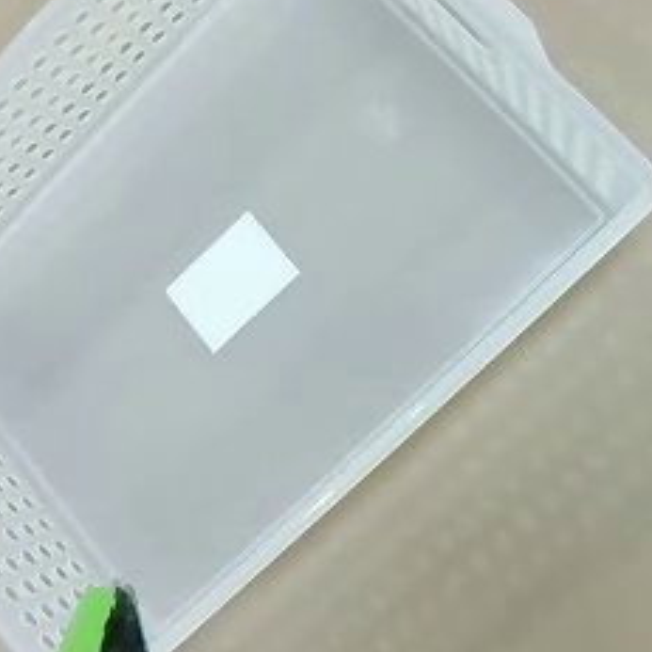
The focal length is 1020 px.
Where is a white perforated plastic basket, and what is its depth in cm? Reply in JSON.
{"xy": [275, 173], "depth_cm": 41.9}
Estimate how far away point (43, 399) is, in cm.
43.4
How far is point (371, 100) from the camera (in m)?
0.412
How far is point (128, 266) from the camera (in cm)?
43.0
